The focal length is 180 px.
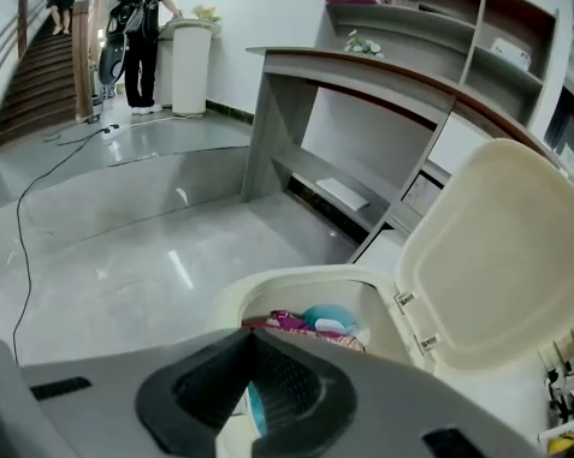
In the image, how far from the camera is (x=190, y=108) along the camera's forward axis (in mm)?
1269

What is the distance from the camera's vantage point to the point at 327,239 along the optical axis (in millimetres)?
971

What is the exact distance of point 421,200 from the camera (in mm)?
419

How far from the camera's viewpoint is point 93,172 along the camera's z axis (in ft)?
1.410

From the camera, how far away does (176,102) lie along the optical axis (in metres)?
1.218

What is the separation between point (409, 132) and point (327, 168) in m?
0.392

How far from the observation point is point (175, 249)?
64.9 cm

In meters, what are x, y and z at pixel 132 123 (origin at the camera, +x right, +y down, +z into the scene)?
(-1.089, -0.820, 0.957)

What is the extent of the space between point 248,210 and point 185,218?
0.331 meters

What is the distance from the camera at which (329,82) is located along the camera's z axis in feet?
1.505

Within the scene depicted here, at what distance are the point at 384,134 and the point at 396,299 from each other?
79.4 centimetres

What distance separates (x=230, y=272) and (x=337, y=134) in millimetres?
855

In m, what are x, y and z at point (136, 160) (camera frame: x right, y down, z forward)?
(-0.573, -0.285, 0.547)

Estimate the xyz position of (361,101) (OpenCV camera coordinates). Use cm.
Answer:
(37.0, -60.1, 77.2)

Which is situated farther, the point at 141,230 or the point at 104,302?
the point at 141,230

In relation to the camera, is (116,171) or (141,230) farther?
(141,230)

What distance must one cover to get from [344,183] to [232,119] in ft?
3.931

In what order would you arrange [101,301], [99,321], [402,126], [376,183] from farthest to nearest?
[376,183] → [402,126] → [101,301] → [99,321]

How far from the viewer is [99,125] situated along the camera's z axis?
86.1cm

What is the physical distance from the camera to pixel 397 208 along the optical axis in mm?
463

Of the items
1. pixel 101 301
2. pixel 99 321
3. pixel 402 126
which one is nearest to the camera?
pixel 99 321

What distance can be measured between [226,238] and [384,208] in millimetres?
669

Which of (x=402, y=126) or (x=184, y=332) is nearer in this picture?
(x=184, y=332)
